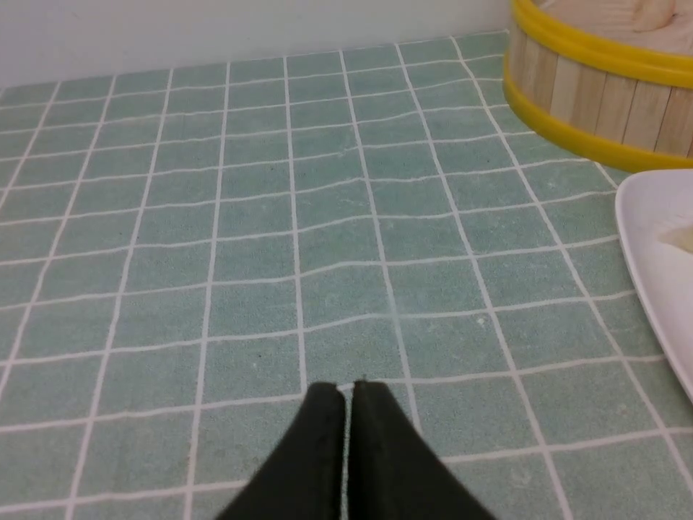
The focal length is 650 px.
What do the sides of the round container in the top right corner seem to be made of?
They seem to be made of wood or bamboo slats.
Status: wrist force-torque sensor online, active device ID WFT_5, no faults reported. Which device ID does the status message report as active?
WFT_5
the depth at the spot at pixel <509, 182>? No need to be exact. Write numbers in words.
four hundred millimetres
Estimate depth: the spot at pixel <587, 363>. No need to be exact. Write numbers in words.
two hundred ninety-two millimetres
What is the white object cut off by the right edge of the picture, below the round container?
A white plate
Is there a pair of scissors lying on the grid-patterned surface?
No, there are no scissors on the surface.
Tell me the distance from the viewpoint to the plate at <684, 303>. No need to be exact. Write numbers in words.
three hundred seven millimetres
